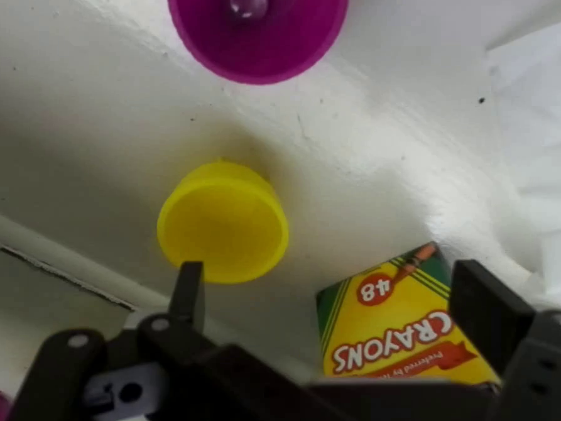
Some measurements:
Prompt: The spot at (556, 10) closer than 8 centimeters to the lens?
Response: nope

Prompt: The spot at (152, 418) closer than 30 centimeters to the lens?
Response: yep

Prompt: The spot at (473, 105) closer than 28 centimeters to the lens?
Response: yep

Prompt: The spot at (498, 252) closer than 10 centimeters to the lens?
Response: nope

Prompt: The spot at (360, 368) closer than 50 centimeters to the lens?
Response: yep

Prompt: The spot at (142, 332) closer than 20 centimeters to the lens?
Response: yep

